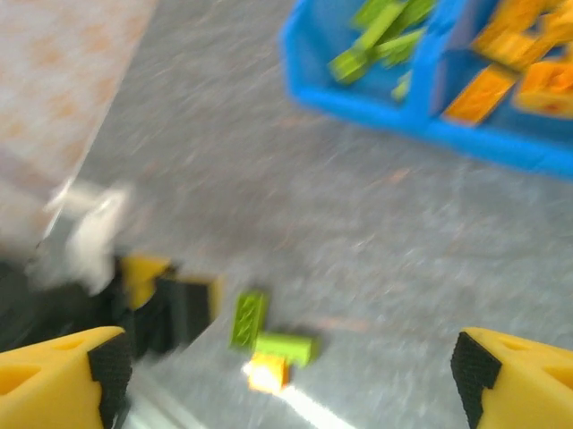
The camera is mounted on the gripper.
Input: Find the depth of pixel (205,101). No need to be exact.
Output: 54 centimeters
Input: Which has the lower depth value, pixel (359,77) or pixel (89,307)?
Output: pixel (89,307)
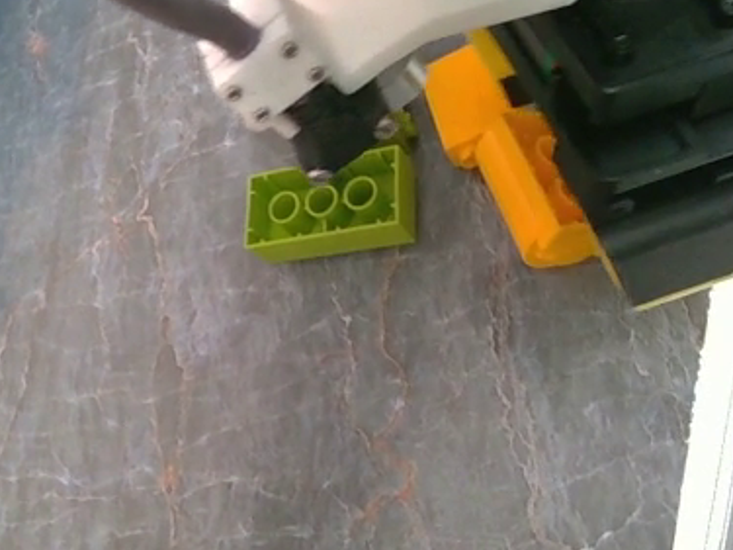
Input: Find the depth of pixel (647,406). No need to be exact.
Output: 25 centimeters
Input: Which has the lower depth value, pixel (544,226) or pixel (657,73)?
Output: pixel (657,73)
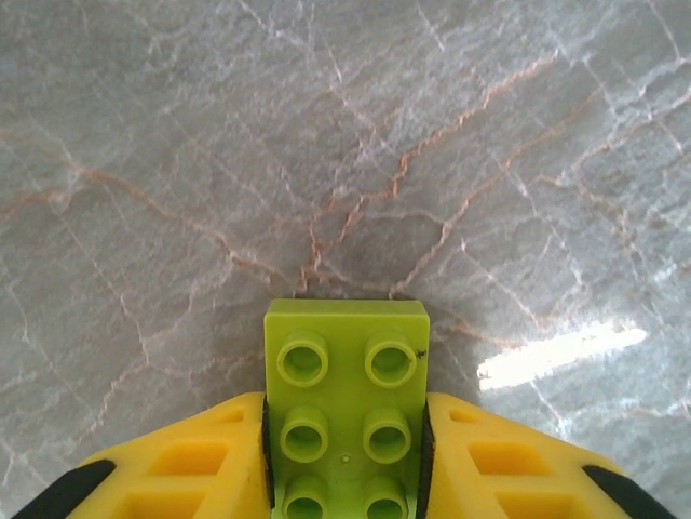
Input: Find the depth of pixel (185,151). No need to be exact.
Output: 9 centimeters
